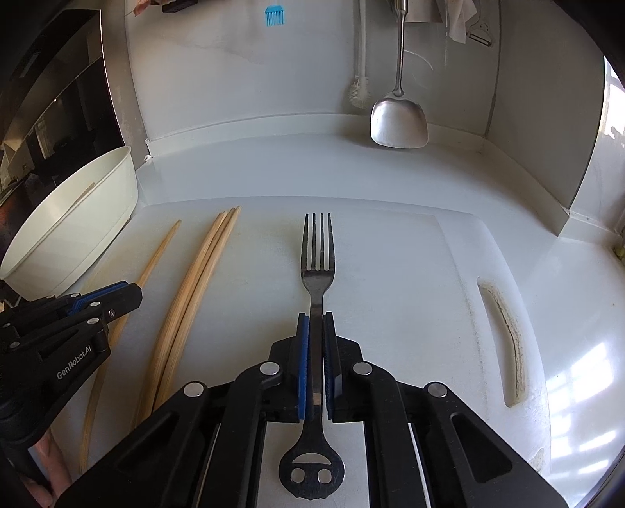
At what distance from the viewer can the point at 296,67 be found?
0.316 m

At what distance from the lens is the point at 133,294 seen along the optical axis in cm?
13.3

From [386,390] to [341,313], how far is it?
0.250 ft

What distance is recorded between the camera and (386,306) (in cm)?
14.1

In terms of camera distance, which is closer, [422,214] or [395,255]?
[395,255]

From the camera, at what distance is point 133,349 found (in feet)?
0.395

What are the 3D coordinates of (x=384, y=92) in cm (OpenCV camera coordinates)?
(12.6, -30.9, 33.4)

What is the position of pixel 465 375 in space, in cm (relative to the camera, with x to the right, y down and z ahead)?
(8.5, 6.2, 10.6)

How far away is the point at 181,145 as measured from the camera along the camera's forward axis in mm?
415

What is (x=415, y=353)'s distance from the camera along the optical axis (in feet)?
0.391

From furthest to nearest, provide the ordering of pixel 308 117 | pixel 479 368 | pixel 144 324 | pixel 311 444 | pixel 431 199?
pixel 308 117 > pixel 431 199 > pixel 144 324 > pixel 479 368 > pixel 311 444

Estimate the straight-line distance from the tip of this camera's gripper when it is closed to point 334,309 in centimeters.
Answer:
2.0

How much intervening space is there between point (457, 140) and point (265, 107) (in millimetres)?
383

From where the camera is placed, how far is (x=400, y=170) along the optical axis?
0.288 m

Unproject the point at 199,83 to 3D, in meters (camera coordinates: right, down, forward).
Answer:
(-0.222, -0.356, 0.326)

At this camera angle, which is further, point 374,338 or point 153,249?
point 153,249

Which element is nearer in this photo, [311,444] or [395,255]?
[311,444]

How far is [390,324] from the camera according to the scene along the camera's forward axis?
0.435 ft

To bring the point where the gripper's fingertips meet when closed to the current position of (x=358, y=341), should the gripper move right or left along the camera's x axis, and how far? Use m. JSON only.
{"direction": "right", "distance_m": 0.023}

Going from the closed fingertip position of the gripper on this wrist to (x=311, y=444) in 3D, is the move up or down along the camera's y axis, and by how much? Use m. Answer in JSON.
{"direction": "down", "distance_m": 0.032}

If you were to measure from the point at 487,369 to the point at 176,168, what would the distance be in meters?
0.470

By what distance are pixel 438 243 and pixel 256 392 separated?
0.174 metres

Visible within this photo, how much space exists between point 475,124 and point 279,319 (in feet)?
1.706

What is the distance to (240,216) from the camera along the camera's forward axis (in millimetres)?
208

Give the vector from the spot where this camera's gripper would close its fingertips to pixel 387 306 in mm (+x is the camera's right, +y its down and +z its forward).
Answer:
(44, -12, 12)

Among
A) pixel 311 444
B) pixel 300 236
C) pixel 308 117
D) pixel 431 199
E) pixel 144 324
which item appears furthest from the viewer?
pixel 308 117

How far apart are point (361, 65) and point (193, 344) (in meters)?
0.453
